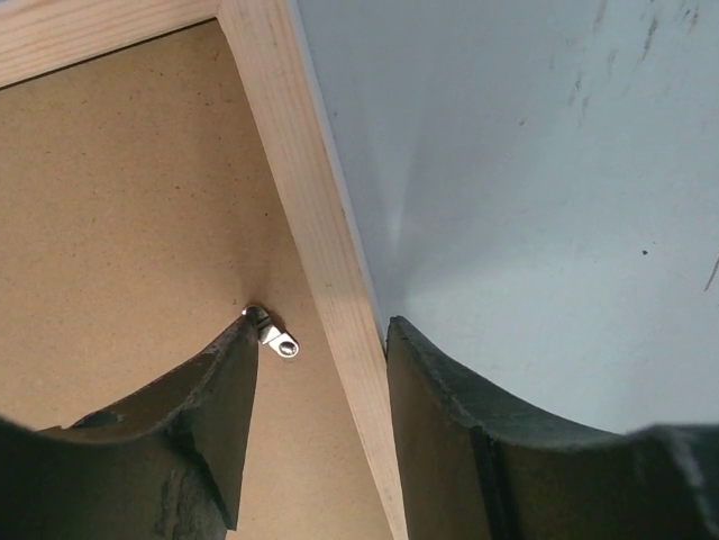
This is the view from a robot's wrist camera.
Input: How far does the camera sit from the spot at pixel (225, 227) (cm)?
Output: 14.0 cm.
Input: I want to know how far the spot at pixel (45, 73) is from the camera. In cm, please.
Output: 11.7 cm.
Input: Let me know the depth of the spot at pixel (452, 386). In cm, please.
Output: 9.2 cm.
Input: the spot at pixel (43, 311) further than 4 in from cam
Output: Yes.
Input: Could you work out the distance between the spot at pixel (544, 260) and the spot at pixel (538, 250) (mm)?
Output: 4 mm.
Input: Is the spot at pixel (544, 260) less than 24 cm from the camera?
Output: Yes.
